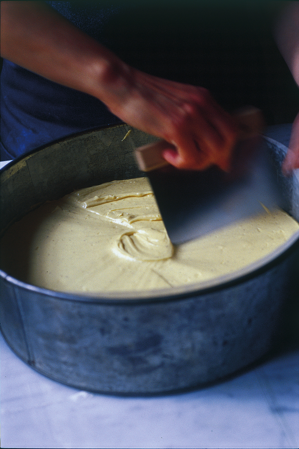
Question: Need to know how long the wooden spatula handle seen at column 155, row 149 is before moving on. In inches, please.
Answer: 5.6 in

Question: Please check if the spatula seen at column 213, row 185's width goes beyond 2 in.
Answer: Yes

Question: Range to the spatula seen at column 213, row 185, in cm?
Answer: 70.0 cm

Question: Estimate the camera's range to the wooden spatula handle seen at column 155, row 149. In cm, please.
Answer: 64.3 cm

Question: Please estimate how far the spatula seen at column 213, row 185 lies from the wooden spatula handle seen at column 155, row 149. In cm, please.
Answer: 9.4 cm

